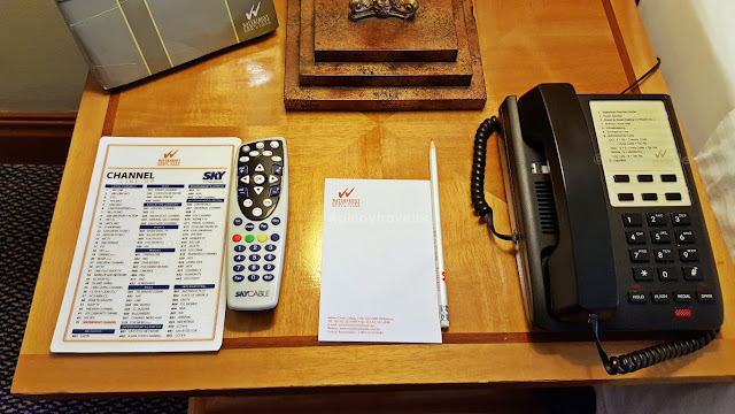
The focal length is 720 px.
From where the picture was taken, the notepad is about 64.8 cm away.
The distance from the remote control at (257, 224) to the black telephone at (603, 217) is 29.5 cm.
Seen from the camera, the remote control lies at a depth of 63.4 cm.
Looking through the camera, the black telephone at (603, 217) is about 59.3 cm away.
